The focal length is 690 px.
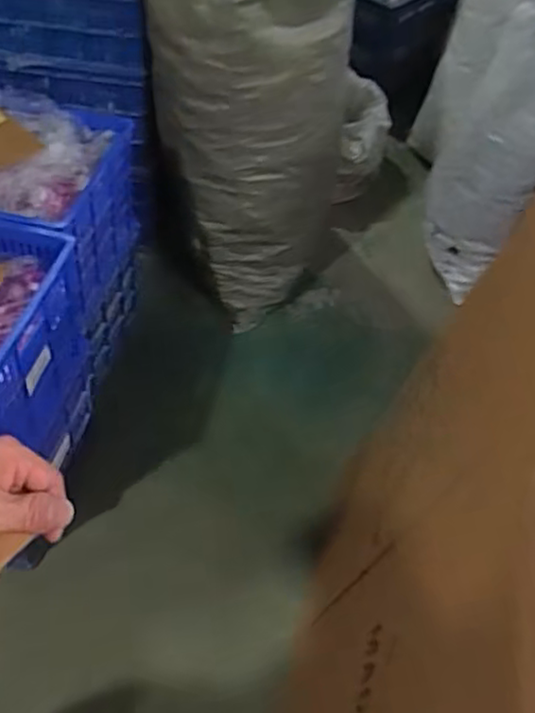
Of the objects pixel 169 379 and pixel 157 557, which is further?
pixel 169 379

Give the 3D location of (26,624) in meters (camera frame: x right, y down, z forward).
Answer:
(-0.458, 0.505, 1.344)

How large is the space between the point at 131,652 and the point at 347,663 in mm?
397

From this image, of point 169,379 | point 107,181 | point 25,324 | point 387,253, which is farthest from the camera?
point 387,253

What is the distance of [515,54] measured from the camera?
1.545m

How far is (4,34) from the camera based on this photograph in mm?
1457

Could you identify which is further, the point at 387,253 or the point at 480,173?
the point at 387,253

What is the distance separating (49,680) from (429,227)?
1.391 m

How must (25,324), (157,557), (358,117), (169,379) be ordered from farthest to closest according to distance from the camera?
(358,117) → (169,379) → (157,557) → (25,324)

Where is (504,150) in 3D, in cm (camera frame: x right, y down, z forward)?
(57.4, -50.1, 167.3)

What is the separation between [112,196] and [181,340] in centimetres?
49.3

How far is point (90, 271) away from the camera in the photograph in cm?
132.5

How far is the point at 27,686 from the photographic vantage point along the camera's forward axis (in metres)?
1.295

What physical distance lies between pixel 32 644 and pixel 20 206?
0.813 metres

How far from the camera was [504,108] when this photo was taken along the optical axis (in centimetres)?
163.8

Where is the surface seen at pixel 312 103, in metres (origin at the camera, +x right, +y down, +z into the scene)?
(0.095, -0.535, 1.426)

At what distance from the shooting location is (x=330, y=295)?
1.885m

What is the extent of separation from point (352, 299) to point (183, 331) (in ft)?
1.529

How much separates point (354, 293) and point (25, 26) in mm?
1039

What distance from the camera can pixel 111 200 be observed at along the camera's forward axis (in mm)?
1336

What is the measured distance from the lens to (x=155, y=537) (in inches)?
56.59

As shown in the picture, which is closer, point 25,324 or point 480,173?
point 25,324

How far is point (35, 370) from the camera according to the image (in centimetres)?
108.3
